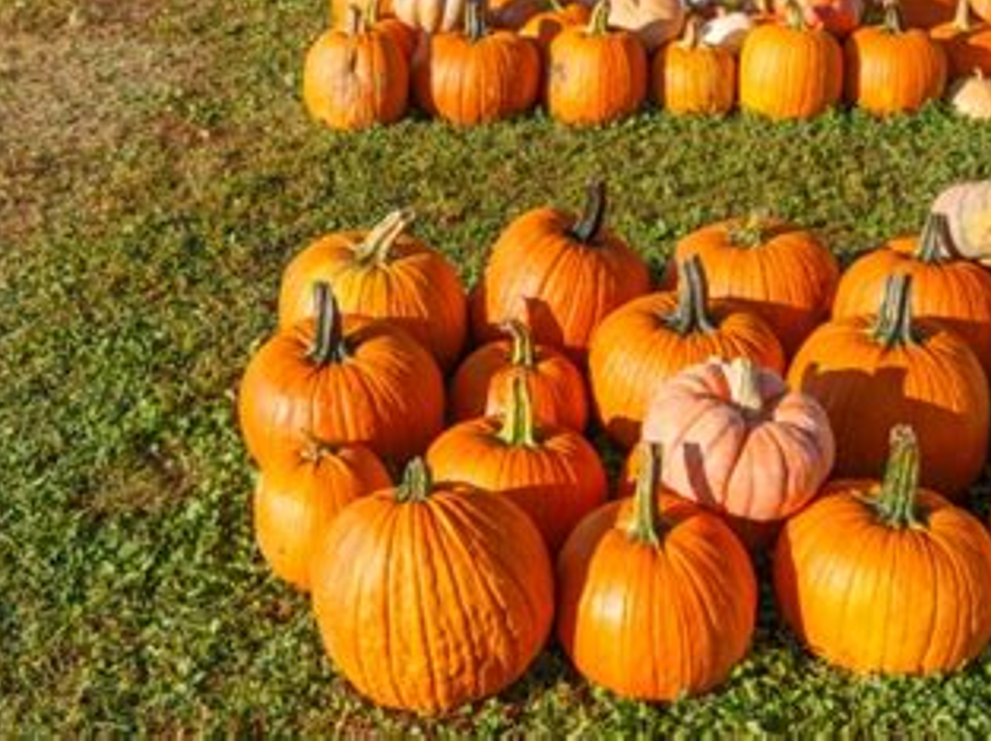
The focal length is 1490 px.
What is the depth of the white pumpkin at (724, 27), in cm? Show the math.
Opposite edges: (703, 25), (753, 25)
Real size ≈ 26.9 cm
Size in pixels = 753 - 703 = 50 px
Distance from the camera = focal length · real size / size in pixels = 1490 · 26.9 / 50 = 801.6 cm
